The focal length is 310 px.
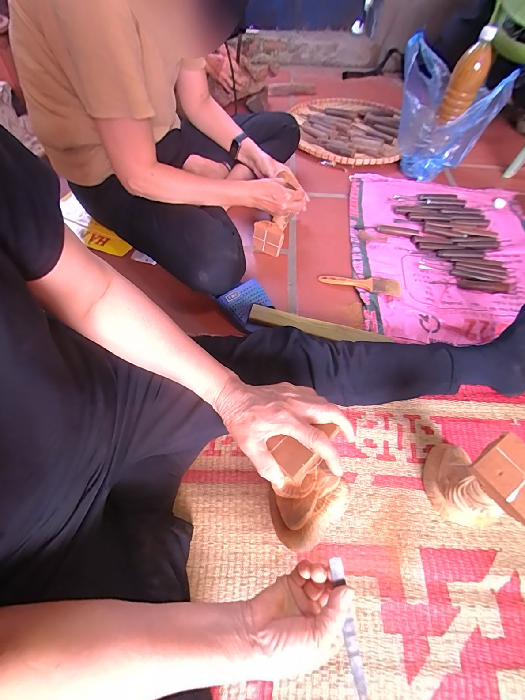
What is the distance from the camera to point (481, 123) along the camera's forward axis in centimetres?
79.1

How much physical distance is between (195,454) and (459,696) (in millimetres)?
423

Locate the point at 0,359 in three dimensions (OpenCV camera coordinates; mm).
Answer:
(-171, 6, 202)

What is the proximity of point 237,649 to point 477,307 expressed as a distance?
707mm

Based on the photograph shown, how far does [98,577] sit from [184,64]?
3.079 feet

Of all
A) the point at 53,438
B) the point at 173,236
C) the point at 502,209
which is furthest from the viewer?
the point at 502,209

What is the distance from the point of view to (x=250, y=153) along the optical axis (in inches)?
28.92

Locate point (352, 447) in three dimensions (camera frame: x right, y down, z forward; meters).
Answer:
(0.149, 0.161, 0.505)

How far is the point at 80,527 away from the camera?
1.068 feet

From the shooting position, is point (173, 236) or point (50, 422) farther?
point (173, 236)

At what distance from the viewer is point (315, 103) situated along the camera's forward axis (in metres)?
1.118

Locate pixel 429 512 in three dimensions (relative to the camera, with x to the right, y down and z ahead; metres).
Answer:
(0.249, 0.242, 0.453)

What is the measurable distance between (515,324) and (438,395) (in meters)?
0.181

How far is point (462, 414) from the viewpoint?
20.64 inches

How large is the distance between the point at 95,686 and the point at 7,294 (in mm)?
303

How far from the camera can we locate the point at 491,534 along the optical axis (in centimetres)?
43.7

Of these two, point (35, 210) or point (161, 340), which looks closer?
point (35, 210)

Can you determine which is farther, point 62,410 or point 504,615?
point 504,615

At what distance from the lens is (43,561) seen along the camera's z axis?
30.1 centimetres

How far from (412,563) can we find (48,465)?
460mm

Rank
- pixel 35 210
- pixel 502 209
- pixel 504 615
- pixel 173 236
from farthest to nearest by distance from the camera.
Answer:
pixel 502 209, pixel 173 236, pixel 504 615, pixel 35 210

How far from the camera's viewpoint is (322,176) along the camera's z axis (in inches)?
38.65

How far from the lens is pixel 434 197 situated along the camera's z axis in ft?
2.815
